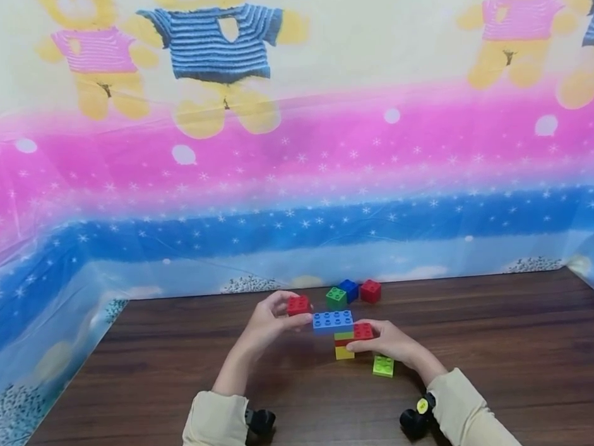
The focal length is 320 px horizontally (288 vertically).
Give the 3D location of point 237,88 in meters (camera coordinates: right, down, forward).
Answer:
(-0.091, -0.234, 0.501)

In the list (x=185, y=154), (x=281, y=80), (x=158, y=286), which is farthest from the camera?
(x=158, y=286)

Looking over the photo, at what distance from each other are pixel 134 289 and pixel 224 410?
437mm

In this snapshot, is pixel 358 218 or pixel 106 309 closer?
pixel 358 218

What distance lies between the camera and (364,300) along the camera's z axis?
2.163 feet

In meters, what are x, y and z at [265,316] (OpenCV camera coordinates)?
(-0.045, 0.153, 0.470)

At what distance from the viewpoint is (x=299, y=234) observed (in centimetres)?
64.4

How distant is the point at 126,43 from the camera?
0.468 metres

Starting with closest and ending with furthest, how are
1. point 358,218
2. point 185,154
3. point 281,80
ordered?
point 281,80 → point 185,154 → point 358,218

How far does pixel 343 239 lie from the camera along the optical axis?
651 millimetres

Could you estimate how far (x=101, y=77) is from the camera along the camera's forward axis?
1.614 ft

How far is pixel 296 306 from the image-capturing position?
49.0cm

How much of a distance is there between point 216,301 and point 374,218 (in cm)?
40.5

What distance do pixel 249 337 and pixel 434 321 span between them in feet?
1.172

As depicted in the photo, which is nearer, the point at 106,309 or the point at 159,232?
the point at 159,232

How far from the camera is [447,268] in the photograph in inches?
26.73

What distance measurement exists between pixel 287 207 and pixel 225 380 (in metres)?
0.339

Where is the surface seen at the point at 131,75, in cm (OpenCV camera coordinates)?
(-24.7, -24.5, 49.0)

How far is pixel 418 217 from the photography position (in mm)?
623

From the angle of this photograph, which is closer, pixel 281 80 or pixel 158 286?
pixel 281 80

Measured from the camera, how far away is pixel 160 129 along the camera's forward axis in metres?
0.531

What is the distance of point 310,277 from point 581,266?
59.5 cm

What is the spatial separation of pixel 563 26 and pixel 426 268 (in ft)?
1.676
